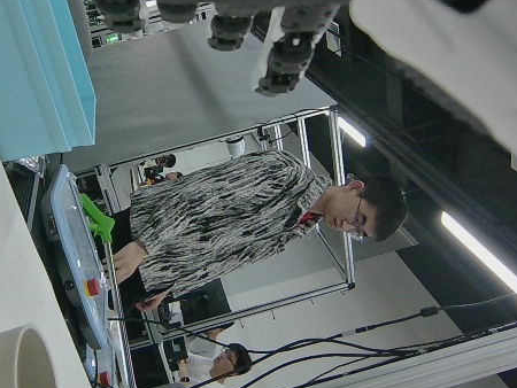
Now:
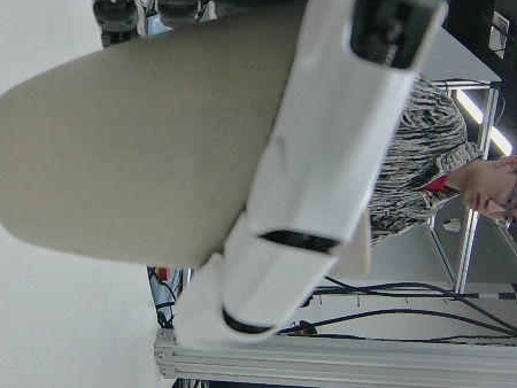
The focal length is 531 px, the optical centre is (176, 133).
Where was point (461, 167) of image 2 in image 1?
[317, 199]
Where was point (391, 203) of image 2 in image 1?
[277, 242]
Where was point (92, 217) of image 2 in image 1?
out of view
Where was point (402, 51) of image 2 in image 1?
on the gripper
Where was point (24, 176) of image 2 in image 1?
out of view
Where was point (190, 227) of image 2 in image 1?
out of view
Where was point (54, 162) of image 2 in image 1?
out of view
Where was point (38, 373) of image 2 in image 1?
out of view
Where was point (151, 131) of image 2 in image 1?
out of view
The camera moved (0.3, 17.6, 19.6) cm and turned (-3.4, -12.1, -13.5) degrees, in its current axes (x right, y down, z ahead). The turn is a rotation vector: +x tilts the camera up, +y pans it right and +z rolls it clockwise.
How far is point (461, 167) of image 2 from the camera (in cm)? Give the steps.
In image 1: (317, 199)
Lens distortion: small
Corrected for the turn = (317, 199) rotated by (3.4, 12.1, 13.5) degrees = (426, 218)
Shift in y = 218 - 167 = 51 px
Pixels from centre = 218 - 133 = 85 px
Depth = (focal length · move down - pixels from centre · move ahead) / shift = (531 · 17.6 - 85 · 19.6) / 51 = (9345.6 - 1666) / 51 = 7679.6 / 51 = 150.6 cm
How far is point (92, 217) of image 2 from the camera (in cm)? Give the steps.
In image 1: out of view, so can't triangulate
Estimated depth ≈ 12.5 cm
